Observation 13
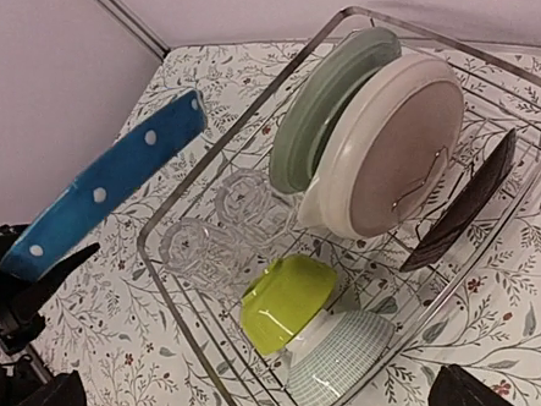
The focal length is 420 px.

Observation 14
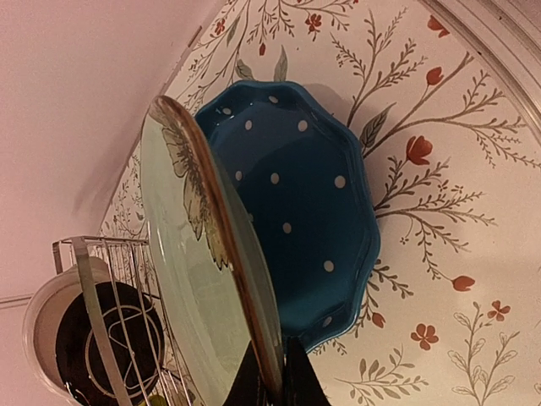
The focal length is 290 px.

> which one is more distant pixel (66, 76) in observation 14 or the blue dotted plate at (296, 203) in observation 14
Pixel (66, 76) in observation 14 is further away.
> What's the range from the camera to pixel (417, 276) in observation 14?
14.1 cm or so.
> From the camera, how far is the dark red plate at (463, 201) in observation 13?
That's 27.1 cm.
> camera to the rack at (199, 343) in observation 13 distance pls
The depth is 51.3 cm.
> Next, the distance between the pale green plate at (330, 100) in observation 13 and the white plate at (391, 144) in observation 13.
6.2 cm or so.
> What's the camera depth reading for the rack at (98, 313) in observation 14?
The depth is 22.2 cm.
